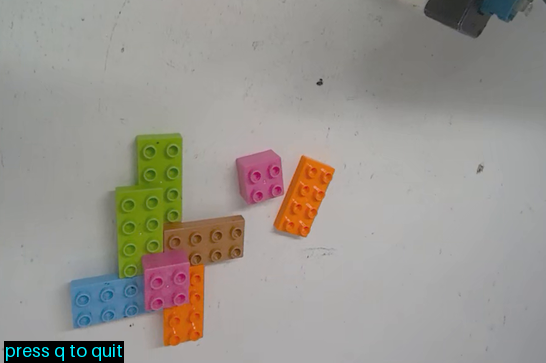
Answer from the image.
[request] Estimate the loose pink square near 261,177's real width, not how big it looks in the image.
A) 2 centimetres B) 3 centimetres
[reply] B
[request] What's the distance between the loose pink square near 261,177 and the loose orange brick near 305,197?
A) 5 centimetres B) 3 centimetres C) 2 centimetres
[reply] A
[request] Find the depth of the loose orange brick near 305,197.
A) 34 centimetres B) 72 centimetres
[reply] A
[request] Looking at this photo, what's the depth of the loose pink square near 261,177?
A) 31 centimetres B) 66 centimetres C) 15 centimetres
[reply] A
